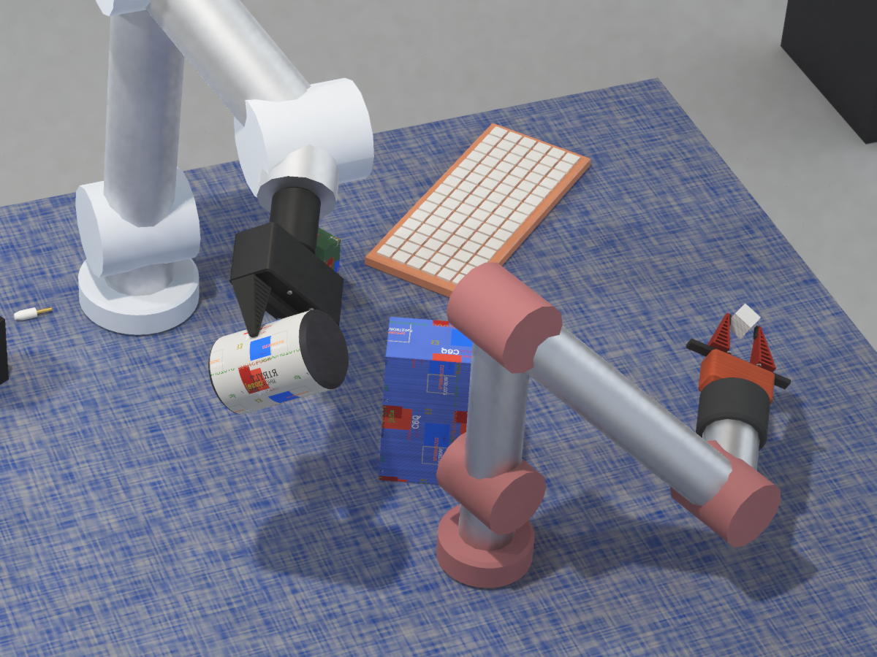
The distance from the camera to the keyboard at (478, 209) is 3.09 metres.
Looking through the camera, the plug at (30, 313) is about 2.92 metres away.
The can at (278, 362) and the block at (743, 320) are 0.55 metres apart.
From the viewpoint of this photo, the can at (278, 362) is 2.44 metres away.
Measured point to point, the plug at (30, 313) and the keyboard at (478, 209) are 0.52 metres apart.
The picture puts the block at (743, 320) at a depth of 2.76 metres.
